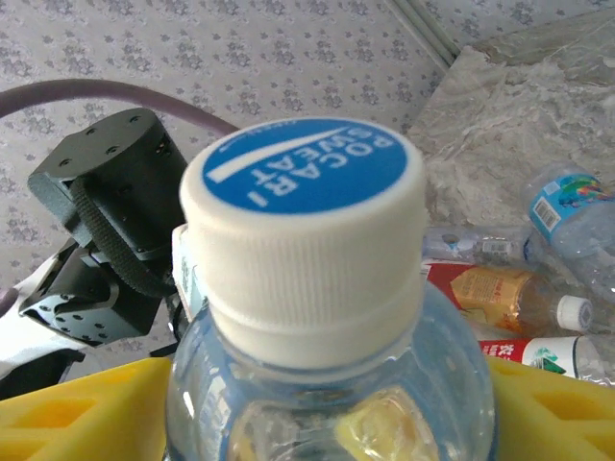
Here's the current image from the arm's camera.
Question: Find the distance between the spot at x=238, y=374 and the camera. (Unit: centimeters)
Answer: 6.4 centimeters

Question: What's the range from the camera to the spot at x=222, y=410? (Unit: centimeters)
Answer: 6.5 centimeters

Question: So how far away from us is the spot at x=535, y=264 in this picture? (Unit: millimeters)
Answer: 397 millimeters

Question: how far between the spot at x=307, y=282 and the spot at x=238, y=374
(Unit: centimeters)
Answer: 2.5 centimeters

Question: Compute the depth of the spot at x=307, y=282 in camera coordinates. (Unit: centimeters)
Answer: 5.1 centimeters

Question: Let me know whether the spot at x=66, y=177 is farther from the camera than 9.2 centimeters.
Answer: yes

